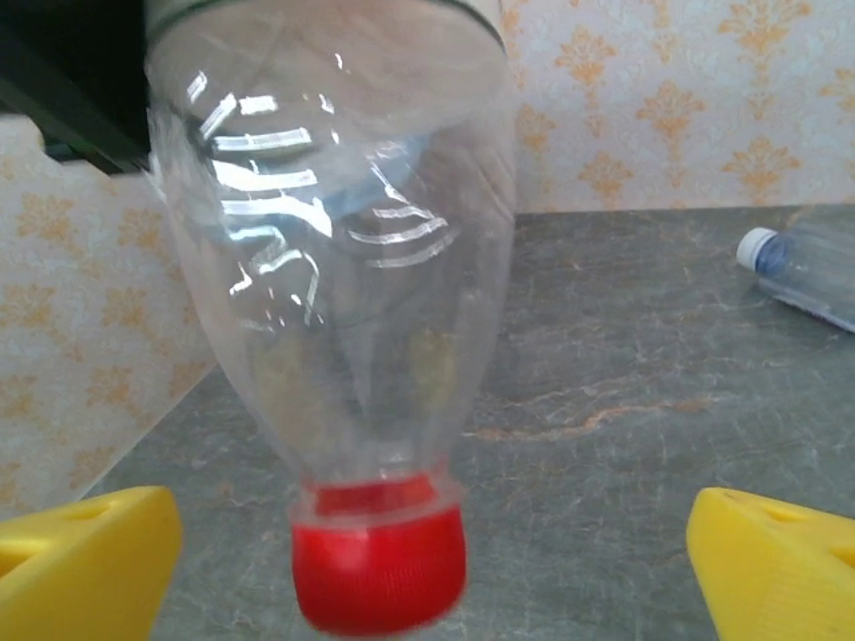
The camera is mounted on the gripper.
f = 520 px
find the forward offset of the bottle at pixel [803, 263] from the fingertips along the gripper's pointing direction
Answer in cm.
31.1 cm.
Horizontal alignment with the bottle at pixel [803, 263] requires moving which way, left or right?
The answer is right.
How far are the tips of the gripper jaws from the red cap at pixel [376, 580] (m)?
That's about 0.016 m.
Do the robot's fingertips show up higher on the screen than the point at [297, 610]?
Yes.
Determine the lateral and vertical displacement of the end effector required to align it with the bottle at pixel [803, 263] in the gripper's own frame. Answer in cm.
You'd move 28.8 cm to the right and 6.7 cm down.
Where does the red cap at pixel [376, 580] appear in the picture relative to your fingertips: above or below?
The red cap at pixel [376, 580] appears below the fingertips in the picture.
